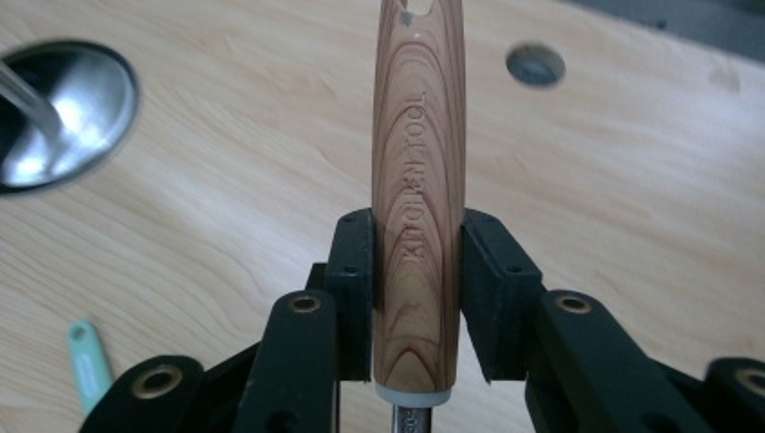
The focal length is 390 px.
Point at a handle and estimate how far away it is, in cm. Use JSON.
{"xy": [417, 134], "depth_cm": 9.0}
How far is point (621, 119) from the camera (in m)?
0.304
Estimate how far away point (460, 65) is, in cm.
9.2
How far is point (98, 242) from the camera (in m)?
0.260
